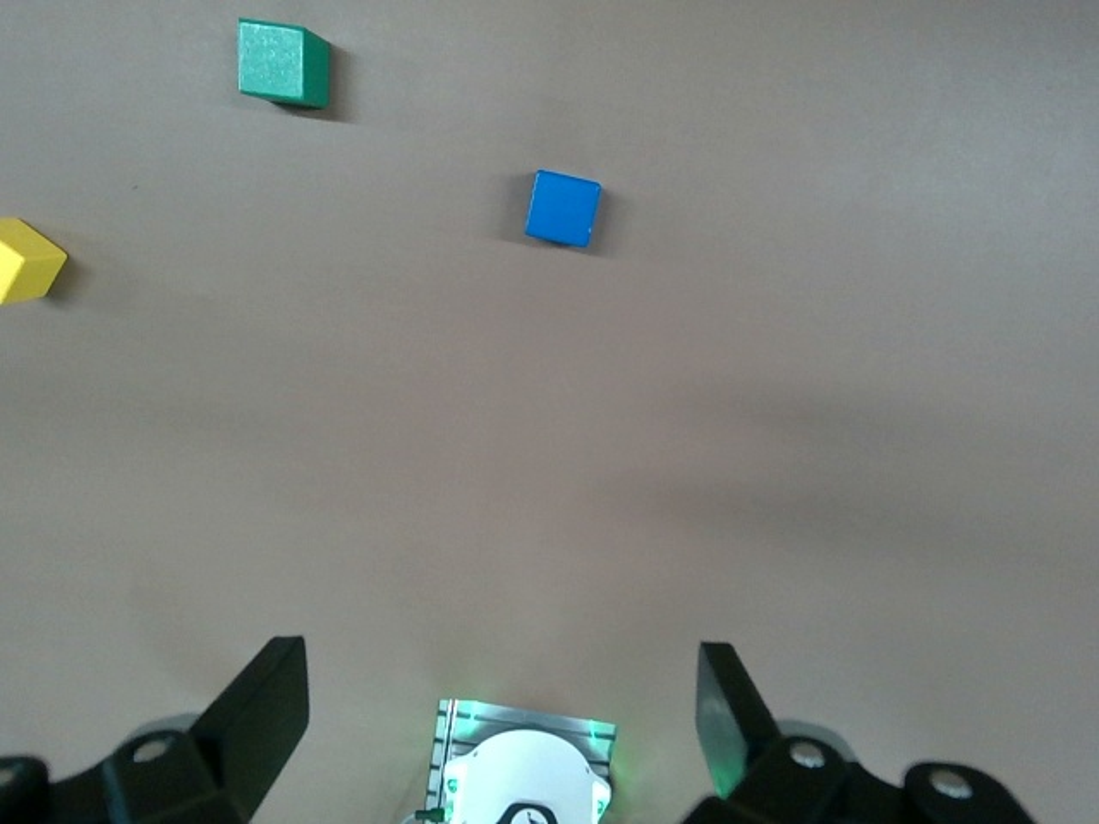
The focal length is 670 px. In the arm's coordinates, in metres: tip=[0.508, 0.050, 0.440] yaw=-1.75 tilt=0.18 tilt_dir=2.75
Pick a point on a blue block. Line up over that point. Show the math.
Blue block: at (562, 201)
Spot straight below the gripper: (555, 336)
Offset right in the picture ≈ 0.007 m
Offset up in the picture ≈ 0.113 m
Picture right, in the arm's axes = (cos(yaw), sin(yaw)) = (cos(-1.75), sin(-1.75)) = (-0.178, -0.984)
Picture up, in the arm's axes = (-sin(yaw), cos(yaw)) = (0.984, -0.178)
Move = offset right × picture right + offset up × picture up = 0.007 × (-0.178, -0.984) + 0.113 × (0.984, -0.178) = (0.110, -0.027) m
New position = tip + move = (0.508, 0.050) + (0.110, -0.027) = (0.618, 0.023) m
Distance to move = √(0.110² + (-0.027)²) = 0.113 m
Lined up already (within 0.02 m)? 0.113 ≥ 0.02, so no
